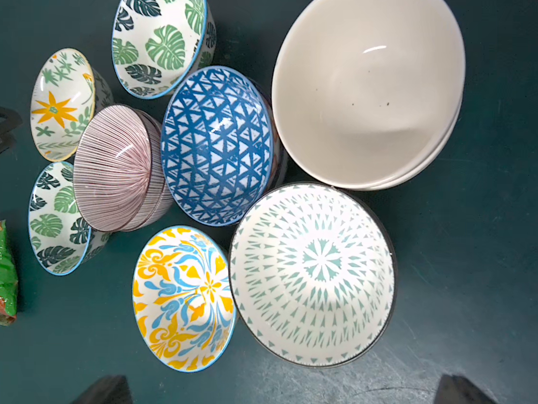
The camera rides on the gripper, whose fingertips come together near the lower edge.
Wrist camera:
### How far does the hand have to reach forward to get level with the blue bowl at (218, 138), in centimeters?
Roughly 24.7 cm

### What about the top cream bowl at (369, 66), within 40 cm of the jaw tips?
Yep

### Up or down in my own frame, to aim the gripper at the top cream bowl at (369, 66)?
Up

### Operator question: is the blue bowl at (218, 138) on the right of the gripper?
Nope

